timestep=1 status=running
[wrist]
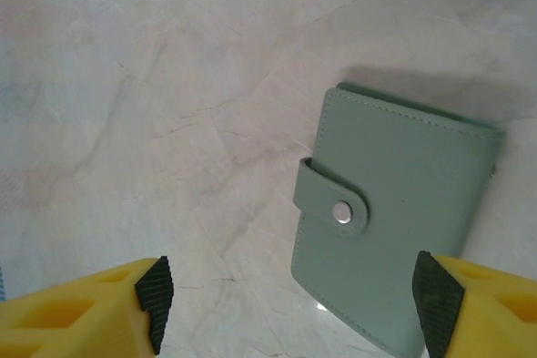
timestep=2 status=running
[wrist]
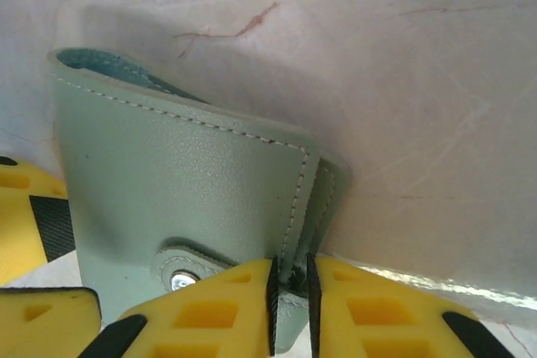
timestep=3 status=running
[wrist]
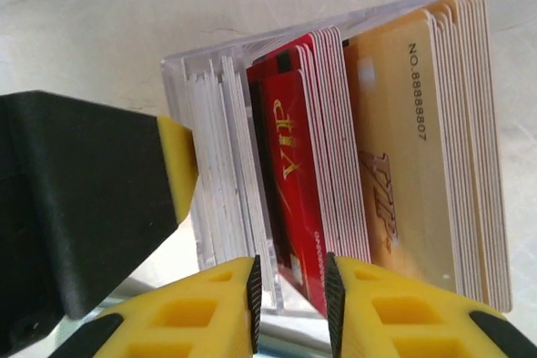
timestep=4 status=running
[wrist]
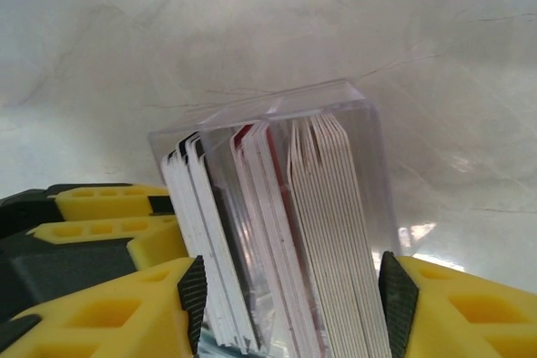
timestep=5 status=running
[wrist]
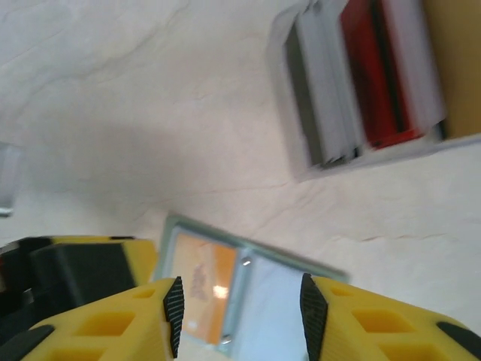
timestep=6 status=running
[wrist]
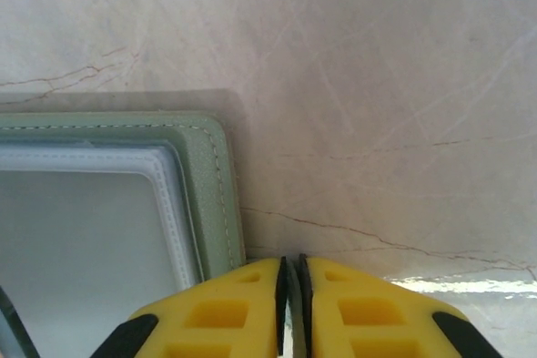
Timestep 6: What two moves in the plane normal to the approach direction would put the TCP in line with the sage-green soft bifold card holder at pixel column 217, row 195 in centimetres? 1.7 cm left, 2.7 cm up
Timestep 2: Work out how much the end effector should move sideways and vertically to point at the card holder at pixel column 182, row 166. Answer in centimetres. 2.6 cm left, 3.0 cm up
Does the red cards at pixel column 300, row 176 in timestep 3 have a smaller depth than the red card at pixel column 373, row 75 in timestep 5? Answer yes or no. yes
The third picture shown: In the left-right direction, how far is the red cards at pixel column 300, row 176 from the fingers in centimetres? 0.3 cm right
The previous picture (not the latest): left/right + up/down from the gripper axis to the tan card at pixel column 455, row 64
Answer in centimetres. 10.0 cm right, 6.1 cm up
